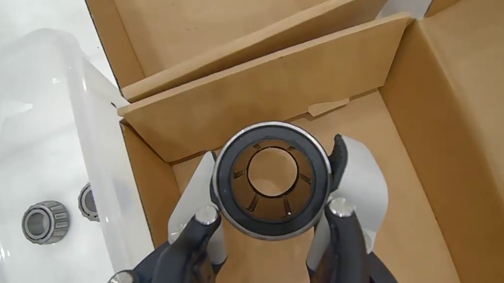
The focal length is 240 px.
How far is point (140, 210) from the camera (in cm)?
13.8
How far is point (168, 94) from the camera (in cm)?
14.8
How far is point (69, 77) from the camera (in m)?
0.124
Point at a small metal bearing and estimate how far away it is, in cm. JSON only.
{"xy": [45, 221], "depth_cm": 19.7}
